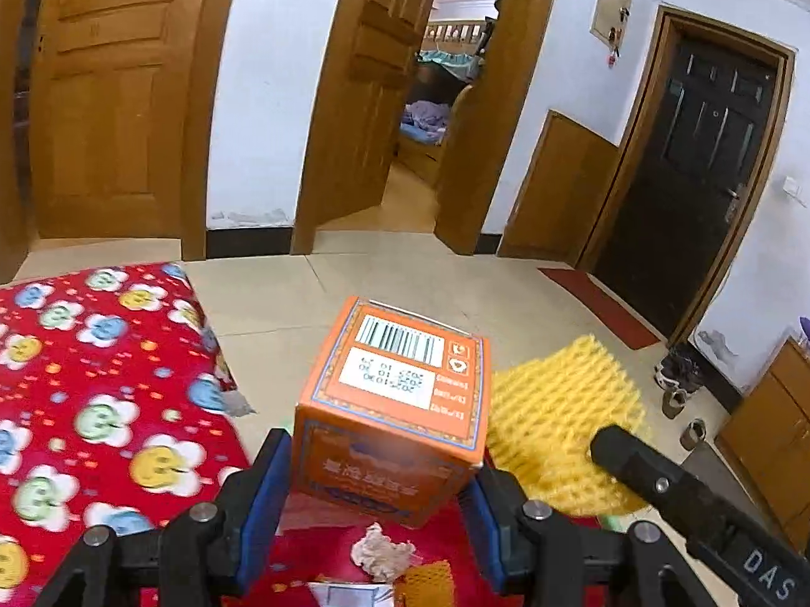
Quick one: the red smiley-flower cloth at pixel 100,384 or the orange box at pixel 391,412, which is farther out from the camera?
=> The red smiley-flower cloth, I'd say.
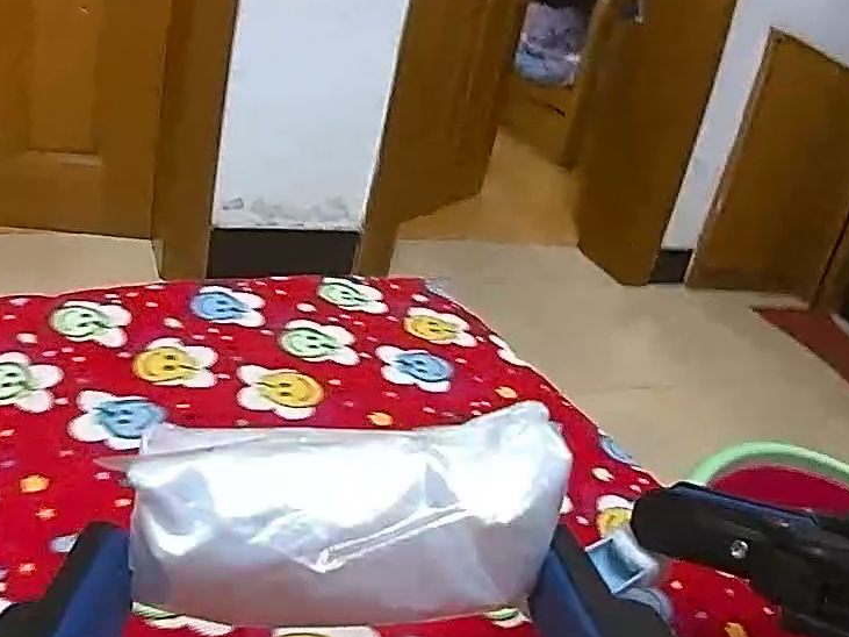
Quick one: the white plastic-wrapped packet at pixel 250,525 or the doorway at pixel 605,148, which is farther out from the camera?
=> The doorway, I'd say.
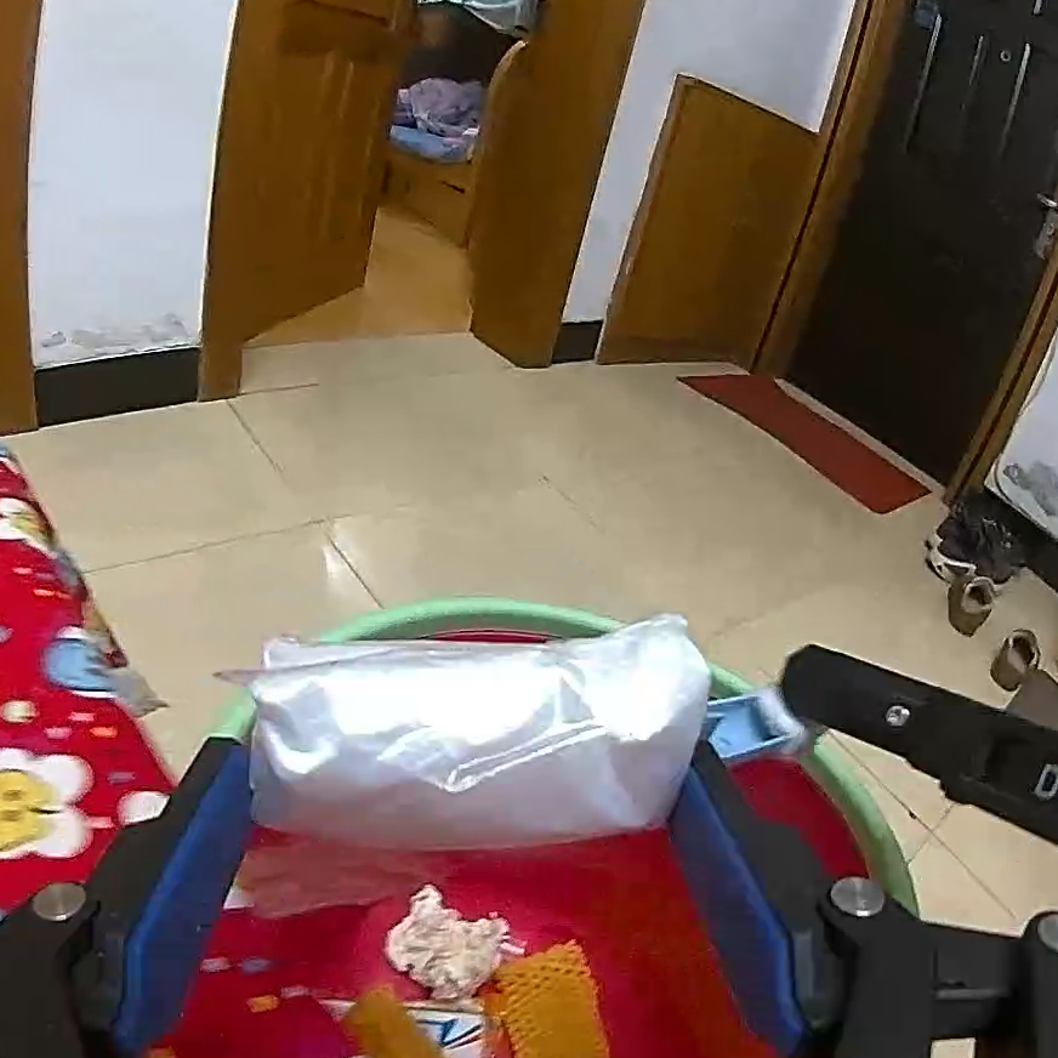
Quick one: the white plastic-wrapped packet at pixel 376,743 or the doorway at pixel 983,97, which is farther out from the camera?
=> The doorway, I'd say.
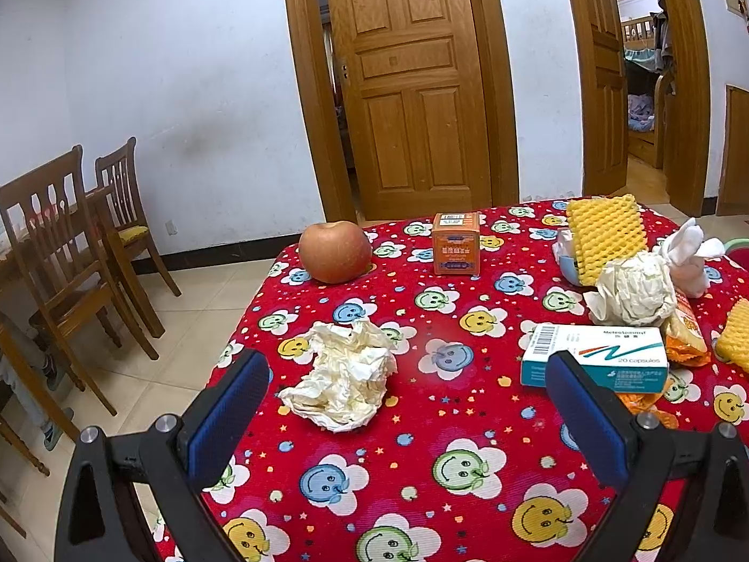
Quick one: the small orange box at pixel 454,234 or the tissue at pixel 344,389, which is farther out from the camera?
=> The small orange box, I'd say.
